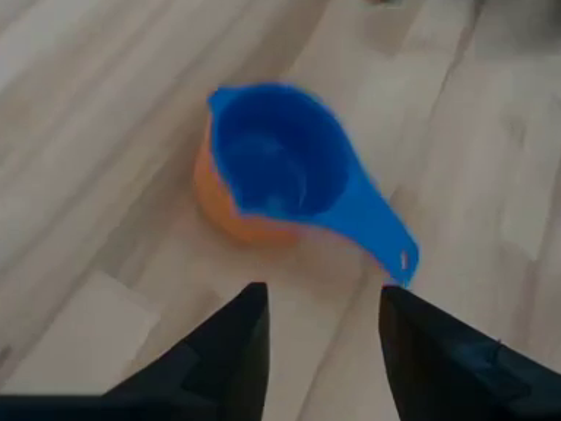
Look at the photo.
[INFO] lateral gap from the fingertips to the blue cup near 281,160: 1.6 cm to the left
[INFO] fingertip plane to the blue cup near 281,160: 17.7 cm
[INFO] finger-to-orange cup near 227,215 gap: 16.2 cm
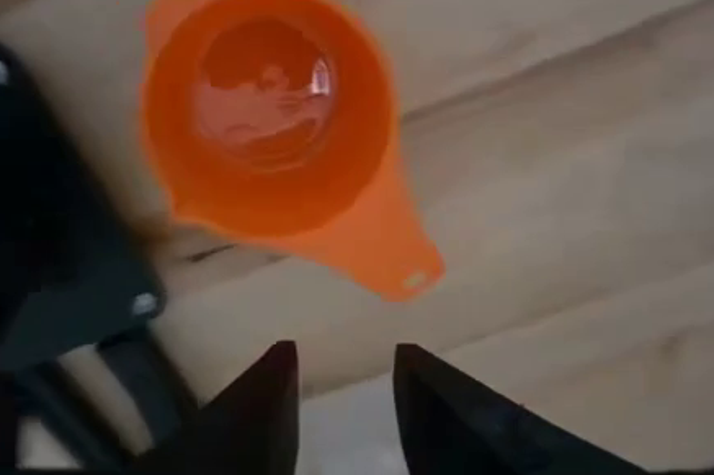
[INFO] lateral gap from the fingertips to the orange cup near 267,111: 2.6 cm to the left
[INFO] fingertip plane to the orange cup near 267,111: 12.4 cm
